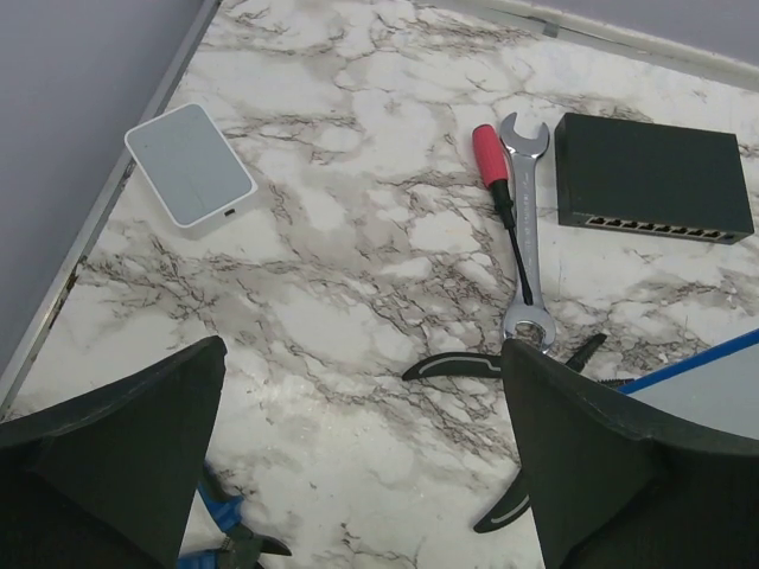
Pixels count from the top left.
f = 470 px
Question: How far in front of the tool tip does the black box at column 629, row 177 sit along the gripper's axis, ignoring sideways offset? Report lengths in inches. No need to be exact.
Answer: Around 10 in

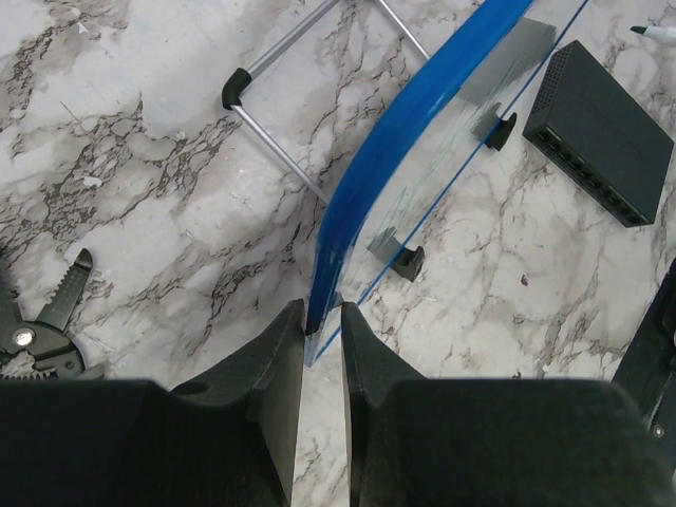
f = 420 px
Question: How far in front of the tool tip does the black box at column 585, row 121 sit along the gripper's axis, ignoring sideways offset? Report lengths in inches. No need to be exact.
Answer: Around 9 in

